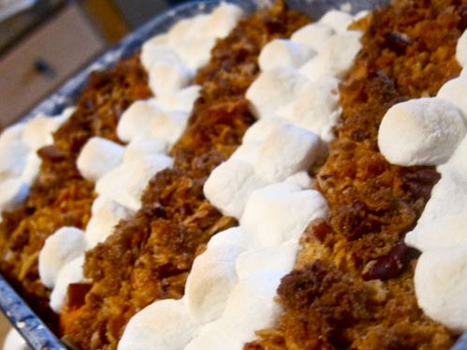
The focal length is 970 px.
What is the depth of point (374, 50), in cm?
38.9
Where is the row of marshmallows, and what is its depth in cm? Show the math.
Position in the image: (140, 141)
Opposite edges: (50, 304), (222, 3)
Apparent size = sqrt((222 - 50)^2 + (304 - 3)^2) = 347 px
Real size: about 16.0 cm
Depth = focal length * real size / apparent size = 970 * 16.0 / 347 = 44.7 cm
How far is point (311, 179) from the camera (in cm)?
36.2
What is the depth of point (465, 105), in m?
0.334
